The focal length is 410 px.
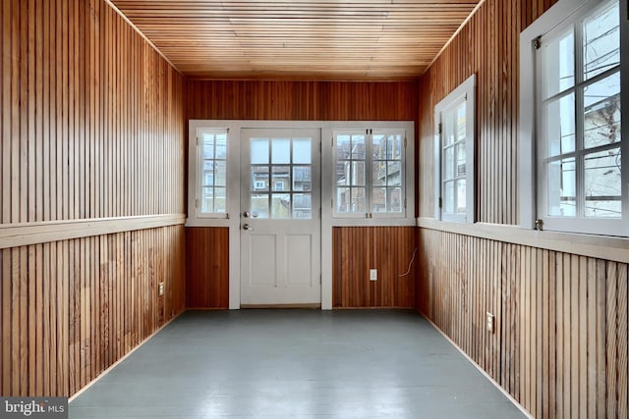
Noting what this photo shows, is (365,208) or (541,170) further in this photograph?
(365,208)

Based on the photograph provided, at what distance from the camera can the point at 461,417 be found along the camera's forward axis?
7.23ft

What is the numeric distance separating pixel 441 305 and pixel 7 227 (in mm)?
3234

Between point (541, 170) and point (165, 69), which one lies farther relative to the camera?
point (165, 69)

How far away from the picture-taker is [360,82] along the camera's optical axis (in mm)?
4590

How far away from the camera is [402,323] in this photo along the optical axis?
157 inches

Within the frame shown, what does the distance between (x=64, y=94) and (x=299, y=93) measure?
8.66 ft

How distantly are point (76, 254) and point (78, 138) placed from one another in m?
0.69

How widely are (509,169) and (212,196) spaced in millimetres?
3120

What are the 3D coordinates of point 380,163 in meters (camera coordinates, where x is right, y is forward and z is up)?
(0.74, 4.63, 0.52)

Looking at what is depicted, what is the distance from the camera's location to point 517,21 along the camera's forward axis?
238 cm

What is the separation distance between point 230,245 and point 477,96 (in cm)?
290

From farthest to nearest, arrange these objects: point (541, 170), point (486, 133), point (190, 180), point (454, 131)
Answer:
1. point (190, 180)
2. point (454, 131)
3. point (486, 133)
4. point (541, 170)

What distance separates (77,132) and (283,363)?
2013 millimetres

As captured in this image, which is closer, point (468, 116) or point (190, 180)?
point (468, 116)

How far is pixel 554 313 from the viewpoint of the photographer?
2.02m

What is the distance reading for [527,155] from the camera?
2248 mm

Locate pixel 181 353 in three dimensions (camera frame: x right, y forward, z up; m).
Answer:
(-1.02, 3.17, -1.10)

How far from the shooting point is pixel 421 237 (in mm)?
4418

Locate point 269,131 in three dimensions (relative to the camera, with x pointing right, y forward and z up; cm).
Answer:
(-49, 458, 86)

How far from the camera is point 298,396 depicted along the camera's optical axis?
2432 mm

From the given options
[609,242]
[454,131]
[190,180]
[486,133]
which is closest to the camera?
[609,242]

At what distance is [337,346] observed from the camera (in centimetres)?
331
